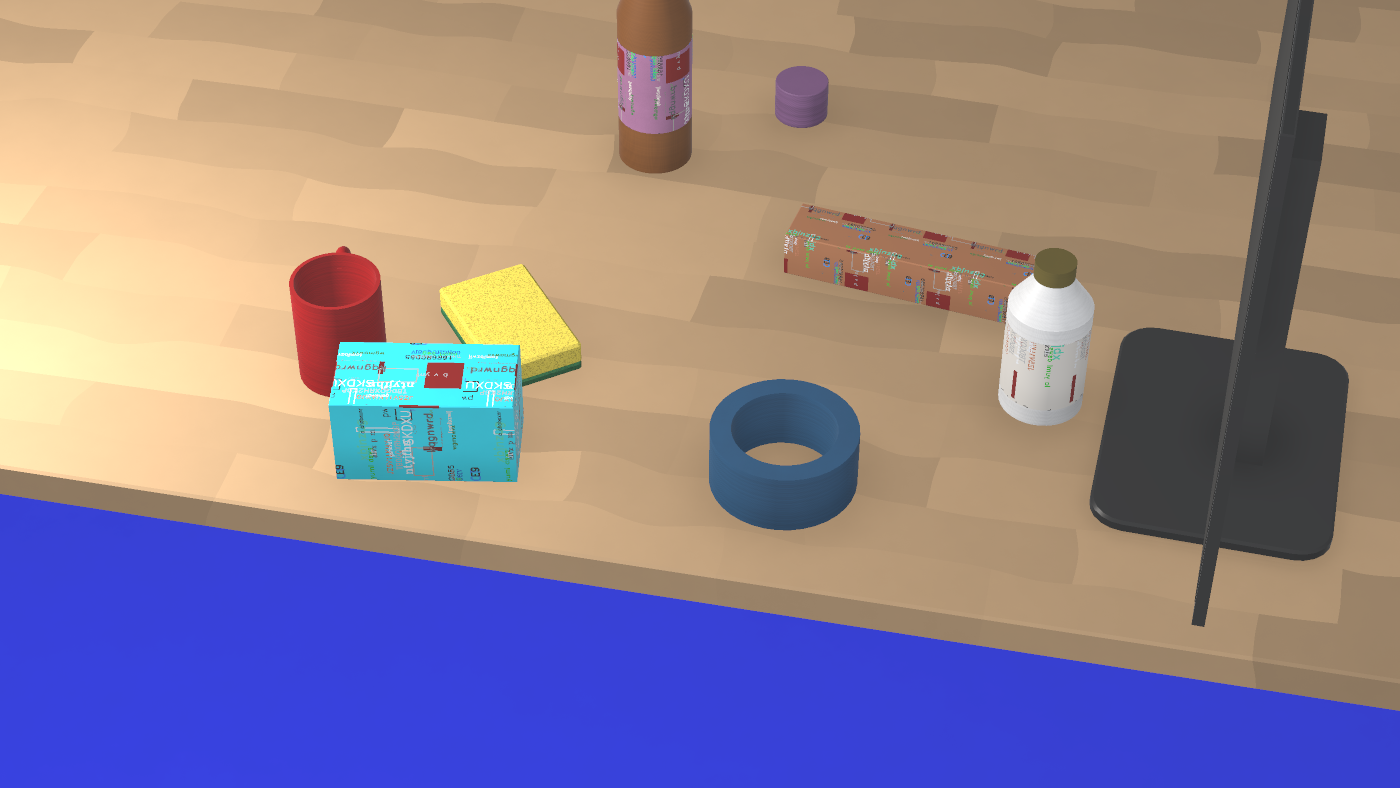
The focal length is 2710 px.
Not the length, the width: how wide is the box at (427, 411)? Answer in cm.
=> Somewhere near 14 centimeters.
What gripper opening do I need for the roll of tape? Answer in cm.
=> 10 centimeters, roughly.
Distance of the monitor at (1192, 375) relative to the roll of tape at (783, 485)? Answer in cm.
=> roughly 35 centimeters
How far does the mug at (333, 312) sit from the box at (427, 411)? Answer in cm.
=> They're about 12 centimeters apart.
